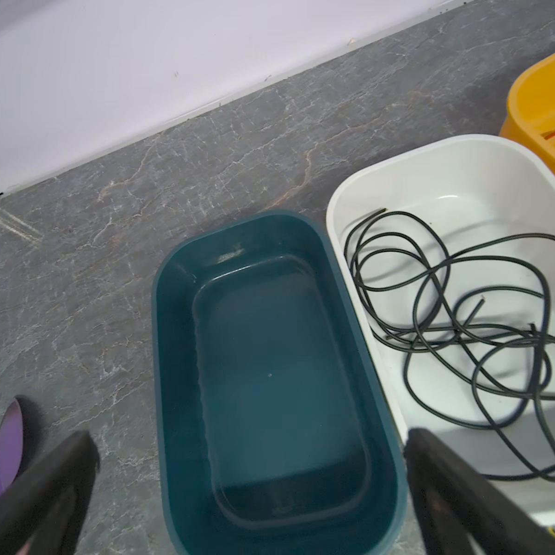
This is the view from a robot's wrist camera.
In this photo, is the gripper on the left or the right side of the yellow bin near column 553, row 97?
left
If the robot picked up the blue bin near column 282, row 469 and carried it over to the white plastic tub near column 473, row 183, would it move up or down in the image?
up
If the robot picked up the blue bin near column 282, row 469, which horizontal direction would it need to carry it to reach the white plastic tub near column 473, row 183?
right
In the image, which vertical direction moves the gripper away from the yellow bin near column 553, row 97?
down
